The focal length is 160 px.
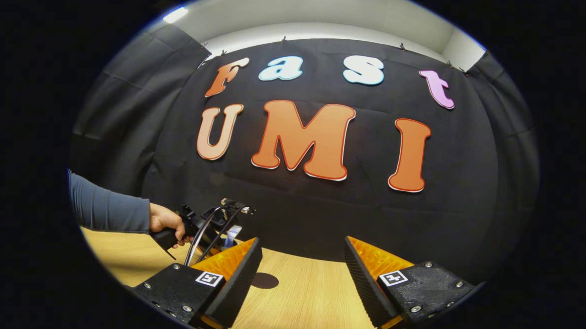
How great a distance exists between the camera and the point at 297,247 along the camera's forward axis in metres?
0.55

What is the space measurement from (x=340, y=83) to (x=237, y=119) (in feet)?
1.57

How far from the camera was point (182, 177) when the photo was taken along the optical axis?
750mm

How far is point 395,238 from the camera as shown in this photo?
444 millimetres

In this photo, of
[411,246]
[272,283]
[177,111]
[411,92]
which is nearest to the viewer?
[272,283]

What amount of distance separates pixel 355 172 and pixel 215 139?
63.6 centimetres

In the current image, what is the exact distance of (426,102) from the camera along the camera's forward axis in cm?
42.9

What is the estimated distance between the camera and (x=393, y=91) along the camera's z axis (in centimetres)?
47.9

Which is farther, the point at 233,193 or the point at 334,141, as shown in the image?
the point at 233,193

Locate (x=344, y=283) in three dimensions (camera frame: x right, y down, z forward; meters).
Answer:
(0.166, 0.446, 0.364)

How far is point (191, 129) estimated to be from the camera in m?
0.77

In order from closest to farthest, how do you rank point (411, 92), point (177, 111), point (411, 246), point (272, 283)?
point (272, 283) → point (411, 246) → point (411, 92) → point (177, 111)

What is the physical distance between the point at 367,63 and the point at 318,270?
1.00 meters

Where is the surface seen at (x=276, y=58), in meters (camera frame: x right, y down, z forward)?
(-0.101, -0.648, 0.673)

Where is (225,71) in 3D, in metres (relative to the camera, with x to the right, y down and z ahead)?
(-0.429, -0.668, 0.768)

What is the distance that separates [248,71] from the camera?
710mm

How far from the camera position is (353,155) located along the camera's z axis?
1.654 ft

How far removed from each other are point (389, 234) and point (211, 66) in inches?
58.68

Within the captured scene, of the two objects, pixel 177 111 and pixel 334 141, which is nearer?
pixel 334 141

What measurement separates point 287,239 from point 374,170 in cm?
44.1

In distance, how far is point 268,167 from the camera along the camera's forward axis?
0.59 m

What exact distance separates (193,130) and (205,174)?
0.31 m

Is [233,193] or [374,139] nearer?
[374,139]
